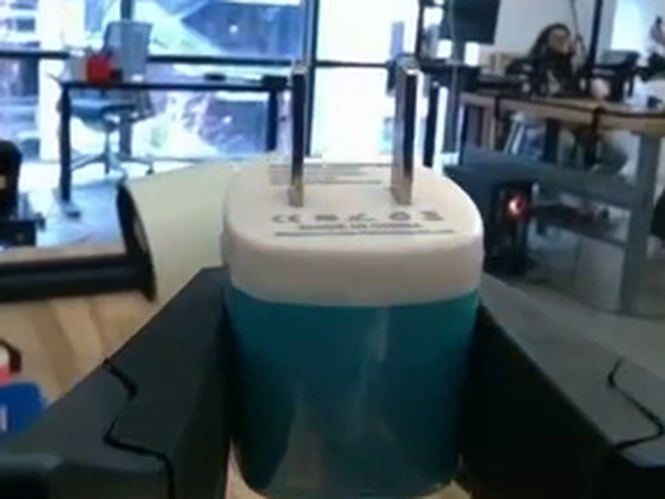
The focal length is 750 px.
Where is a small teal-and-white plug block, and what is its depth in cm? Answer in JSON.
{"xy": [353, 325], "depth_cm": 8.4}
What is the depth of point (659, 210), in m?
3.36
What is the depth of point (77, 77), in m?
4.24
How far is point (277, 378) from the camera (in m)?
0.09
